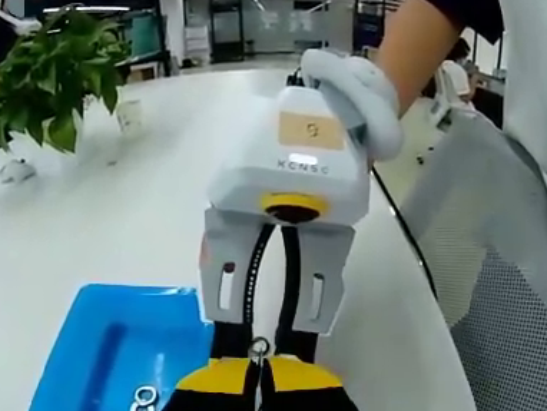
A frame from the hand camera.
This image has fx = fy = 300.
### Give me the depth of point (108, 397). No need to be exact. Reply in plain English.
It's 7 inches away.

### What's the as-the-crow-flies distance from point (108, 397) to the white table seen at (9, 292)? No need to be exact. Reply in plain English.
About 9 inches, straight-line.

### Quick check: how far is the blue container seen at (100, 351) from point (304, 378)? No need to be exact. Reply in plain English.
Around 8 inches.

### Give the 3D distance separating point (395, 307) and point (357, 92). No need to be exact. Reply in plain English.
approx 8 inches

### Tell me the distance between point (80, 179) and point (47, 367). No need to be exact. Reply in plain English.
~17 inches

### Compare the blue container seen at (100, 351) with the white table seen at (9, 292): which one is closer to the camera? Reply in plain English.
Looks like the blue container.

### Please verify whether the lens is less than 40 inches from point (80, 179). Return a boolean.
True

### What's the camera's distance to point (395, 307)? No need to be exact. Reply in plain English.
Approximately 10 inches.

